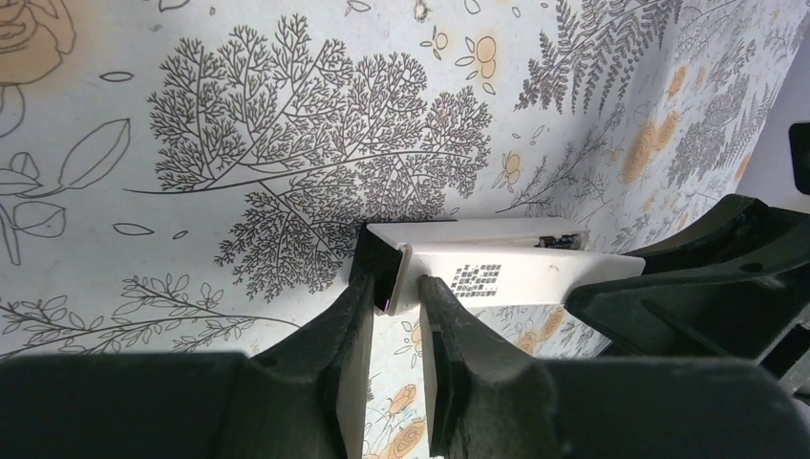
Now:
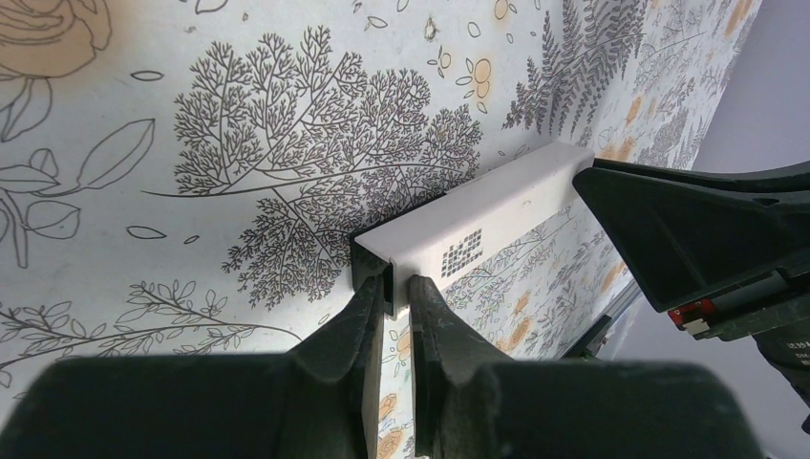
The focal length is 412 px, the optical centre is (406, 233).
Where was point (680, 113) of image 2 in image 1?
[738, 81]
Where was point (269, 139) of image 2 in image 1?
[251, 133]
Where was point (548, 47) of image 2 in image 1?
[564, 18]
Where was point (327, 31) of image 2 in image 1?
[303, 19]
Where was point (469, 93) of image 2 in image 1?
[472, 74]
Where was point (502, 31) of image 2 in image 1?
[506, 4]
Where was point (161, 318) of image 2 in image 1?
[158, 311]
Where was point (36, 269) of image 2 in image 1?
[29, 266]
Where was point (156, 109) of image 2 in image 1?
[129, 109]
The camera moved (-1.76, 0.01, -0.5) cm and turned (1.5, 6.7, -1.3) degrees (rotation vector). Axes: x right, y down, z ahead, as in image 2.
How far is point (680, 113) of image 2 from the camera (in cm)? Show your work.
In image 1: (738, 81)
Lens distortion: small
Corrected for the turn = (738, 81) rotated by (-1.5, -6.7, 1.3) degrees = (666, 111)
Disparity in x = 666 − 680 = -14 px
Pixels from centre = 666 − 406 = 260 px
Depth = (focal length × move right − pixels from centre × move ahead) / disparity = (412 × (-1.76) − 260 × (-0.5)) / (-14) = (-725.12 − (-130)) / (-14) = -595.12 / (-14) = 42.5 cm
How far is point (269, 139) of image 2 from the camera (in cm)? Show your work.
In image 1: (251, 133)
Lens distortion: small
Corrected for the turn = (251, 133) rotated by (-1.5, -6.7, 1.3) degrees = (197, 135)
Disparity in x = 197 − 269 = -72 px
Pixels from centre = 197 − 406 = -209 px
Depth = (focal length × move right − pixels from centre × move ahead) / disparity = (412 × (-1.76) − (-209) × (-0.5)) / (-72) = (-725.12 − 104.5) / (-72) = -829.62 / (-72) = 11.5 cm
